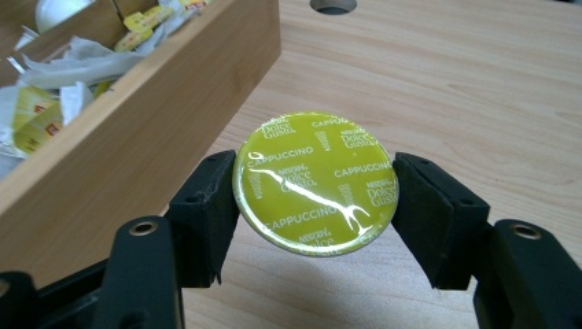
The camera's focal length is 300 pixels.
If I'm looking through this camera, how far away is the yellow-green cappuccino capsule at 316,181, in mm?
83
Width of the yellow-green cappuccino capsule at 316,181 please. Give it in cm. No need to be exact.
5
